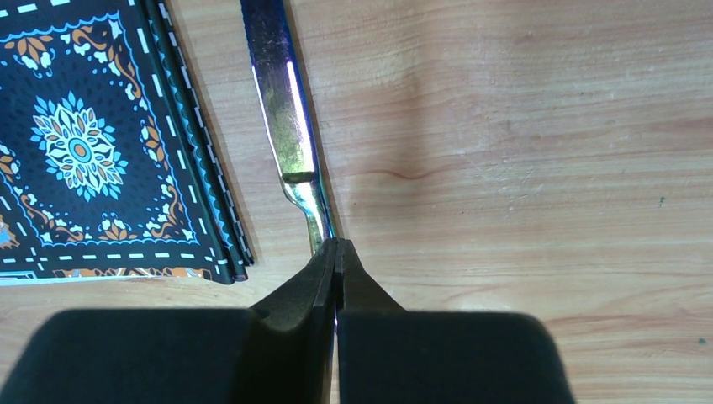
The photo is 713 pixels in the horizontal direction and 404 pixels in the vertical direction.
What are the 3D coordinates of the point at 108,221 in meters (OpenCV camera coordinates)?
(-0.126, 0.011, 0.185)

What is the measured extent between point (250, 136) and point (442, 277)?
0.110 metres

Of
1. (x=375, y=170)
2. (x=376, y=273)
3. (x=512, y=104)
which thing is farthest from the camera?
(x=376, y=273)

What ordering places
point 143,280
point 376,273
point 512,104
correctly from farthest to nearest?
point 143,280
point 376,273
point 512,104

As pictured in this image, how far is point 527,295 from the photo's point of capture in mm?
171

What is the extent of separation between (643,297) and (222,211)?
19.6 centimetres

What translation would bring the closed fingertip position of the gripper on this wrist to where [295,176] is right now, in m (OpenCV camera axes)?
(-0.019, -0.030, 0.009)

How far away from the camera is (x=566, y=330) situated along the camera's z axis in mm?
177

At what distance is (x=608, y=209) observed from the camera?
14.7cm

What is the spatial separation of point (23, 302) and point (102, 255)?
0.297 ft

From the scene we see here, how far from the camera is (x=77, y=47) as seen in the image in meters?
0.146

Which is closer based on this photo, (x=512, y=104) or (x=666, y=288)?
(x=512, y=104)

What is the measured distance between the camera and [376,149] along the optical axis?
15.0 centimetres

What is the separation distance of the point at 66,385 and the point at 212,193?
13.8 cm

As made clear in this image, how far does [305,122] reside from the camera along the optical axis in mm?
147

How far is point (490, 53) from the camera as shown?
5.04 inches

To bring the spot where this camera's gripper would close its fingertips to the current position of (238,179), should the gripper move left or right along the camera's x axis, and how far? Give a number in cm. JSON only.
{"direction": "left", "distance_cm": 4.7}

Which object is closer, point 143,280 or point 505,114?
point 505,114

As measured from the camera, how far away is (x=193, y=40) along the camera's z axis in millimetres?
142

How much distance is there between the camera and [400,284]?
0.180 meters

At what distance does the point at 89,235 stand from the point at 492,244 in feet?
0.674

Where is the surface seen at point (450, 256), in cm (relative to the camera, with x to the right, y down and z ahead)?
(4.5, 2.6, 16.8)

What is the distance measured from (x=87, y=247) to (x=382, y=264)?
0.528 feet

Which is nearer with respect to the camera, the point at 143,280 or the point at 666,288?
the point at 666,288

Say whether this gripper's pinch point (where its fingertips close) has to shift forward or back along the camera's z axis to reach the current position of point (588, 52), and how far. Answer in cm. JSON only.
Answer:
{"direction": "back", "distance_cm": 2.6}

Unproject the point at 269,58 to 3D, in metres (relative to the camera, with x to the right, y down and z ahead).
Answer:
(-0.032, -0.054, 0.138)

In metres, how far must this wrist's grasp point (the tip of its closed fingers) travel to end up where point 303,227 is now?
0.030
